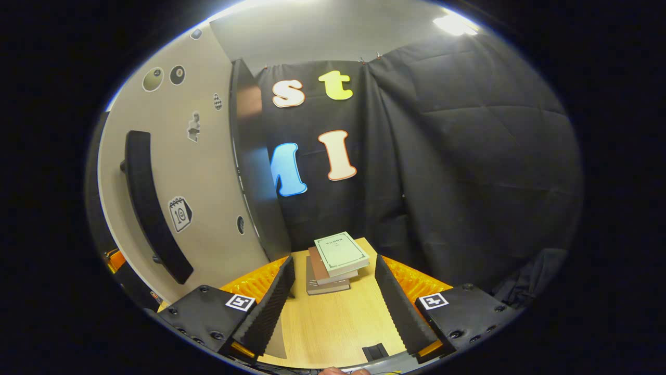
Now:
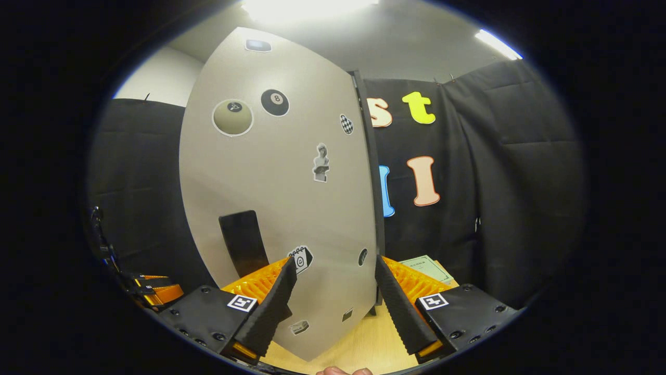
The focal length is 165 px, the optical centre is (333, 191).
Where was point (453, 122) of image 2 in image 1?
[374, 96]
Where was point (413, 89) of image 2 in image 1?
[333, 68]
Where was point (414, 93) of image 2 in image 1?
[332, 72]
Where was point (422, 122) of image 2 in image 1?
[337, 98]
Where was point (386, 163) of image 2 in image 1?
[295, 140]
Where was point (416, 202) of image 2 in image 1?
[330, 177]
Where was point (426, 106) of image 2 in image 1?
[344, 83]
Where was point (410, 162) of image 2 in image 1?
[321, 137]
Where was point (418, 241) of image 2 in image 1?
[338, 218]
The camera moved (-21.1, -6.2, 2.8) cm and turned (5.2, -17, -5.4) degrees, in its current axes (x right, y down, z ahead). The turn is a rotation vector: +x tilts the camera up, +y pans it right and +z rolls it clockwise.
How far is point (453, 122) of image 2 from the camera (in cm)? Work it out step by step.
Match in image 1: (374, 96)
Lens distortion: too large to triangulate
Depth by eye ≈ 77.8 cm
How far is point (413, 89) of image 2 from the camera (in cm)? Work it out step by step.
Match in image 1: (333, 68)
Lens distortion: too large to triangulate
Depth by eye ≈ 85.4 cm
